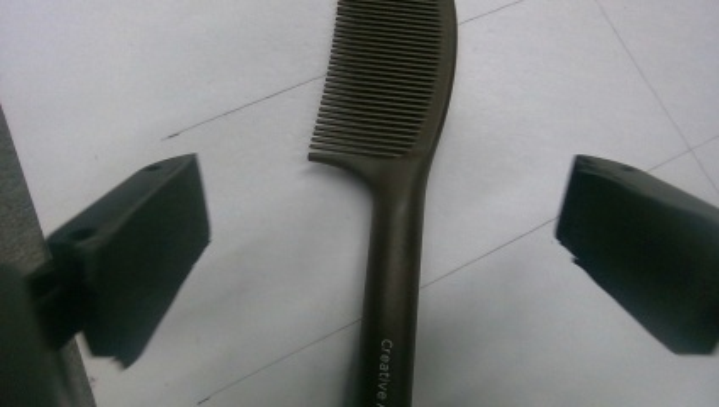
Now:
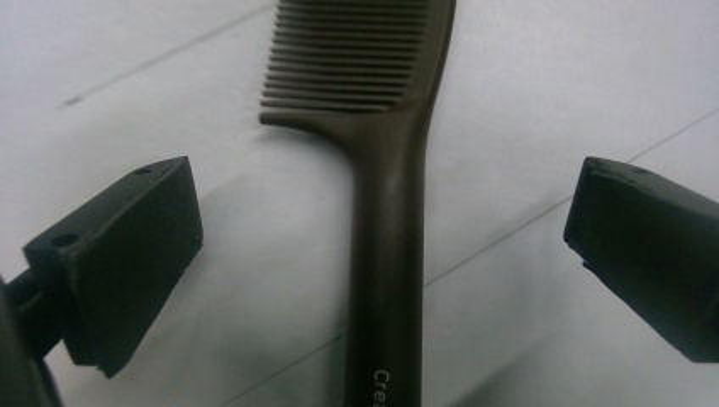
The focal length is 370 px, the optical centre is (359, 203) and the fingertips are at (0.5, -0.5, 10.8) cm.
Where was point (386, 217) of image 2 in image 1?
[395, 233]
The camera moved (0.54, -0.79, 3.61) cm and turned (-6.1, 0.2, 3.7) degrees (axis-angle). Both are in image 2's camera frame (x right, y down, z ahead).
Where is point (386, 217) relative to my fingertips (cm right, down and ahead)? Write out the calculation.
Same point in image 1: (395, 233)
Lens distortion: small
Without the rotation = (395, 233) rotated by (6.1, -0.2, -3.7) degrees = (394, 191)
Shift in y = 191 - 217 = -26 px
Pixels from centre = 191 - 203 = -12 px
Depth = (focal length * move down - pixels from centre * move ahead) / shift = (370 * (-0.79) - (-12) * 3.61) / (-26) = (-292.3 - (-43.32)) / (-26) = -248.98 / (-26) = 9.6 cm
Right of the camera = (x - centre x) * depth / focal length = (386 - 359) * 9.6 / 370 = 0.7 cm
Down from the camera = (y - centre y) * depth / focal length = (217 - 203) * 9.6 / 370 = 0.4 cm
Offset = (right, down, depth) - fingertips = (0.7, 0.4, 9.6) - (0.5, -0.5, 10.8) = (0.2, 0.9, -1.2) cm
Between the fingers? yes
